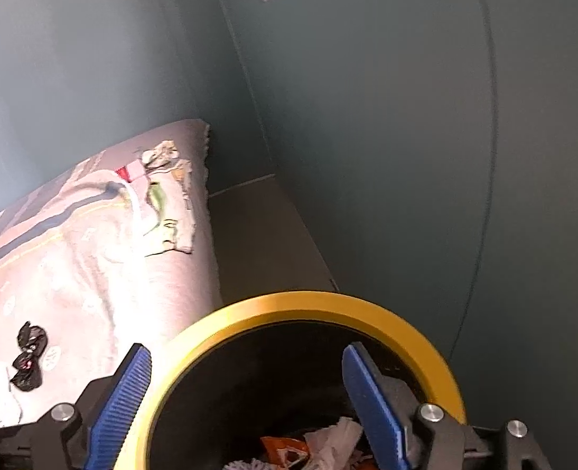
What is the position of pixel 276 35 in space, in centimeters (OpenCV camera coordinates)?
(-1.5, -50.2, 70.4)

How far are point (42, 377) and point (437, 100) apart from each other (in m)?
0.615

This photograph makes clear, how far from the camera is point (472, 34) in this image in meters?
0.180

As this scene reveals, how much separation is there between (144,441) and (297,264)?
0.974 metres

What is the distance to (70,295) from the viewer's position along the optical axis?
48.1 cm

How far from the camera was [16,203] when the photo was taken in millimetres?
1356

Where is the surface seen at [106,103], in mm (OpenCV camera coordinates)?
(-887, -684, 1349)

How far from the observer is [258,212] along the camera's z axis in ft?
4.982

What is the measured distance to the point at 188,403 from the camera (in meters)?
0.269

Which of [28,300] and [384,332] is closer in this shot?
[384,332]

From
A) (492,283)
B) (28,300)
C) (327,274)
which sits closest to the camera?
(492,283)

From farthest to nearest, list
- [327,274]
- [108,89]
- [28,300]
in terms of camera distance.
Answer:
[108,89], [327,274], [28,300]

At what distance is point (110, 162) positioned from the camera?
121.7 cm

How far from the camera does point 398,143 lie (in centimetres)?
37.8

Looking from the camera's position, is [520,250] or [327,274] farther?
[327,274]

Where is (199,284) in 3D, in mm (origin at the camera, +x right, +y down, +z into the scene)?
(-155, 85, 549)

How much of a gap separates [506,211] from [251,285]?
0.986 m

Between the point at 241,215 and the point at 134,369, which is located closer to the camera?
the point at 134,369

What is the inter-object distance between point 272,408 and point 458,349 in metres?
0.247

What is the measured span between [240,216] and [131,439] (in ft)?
4.409

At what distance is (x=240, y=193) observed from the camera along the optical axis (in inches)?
67.06

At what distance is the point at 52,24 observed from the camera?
101.5 cm

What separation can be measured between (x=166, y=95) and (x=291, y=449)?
156.5 cm
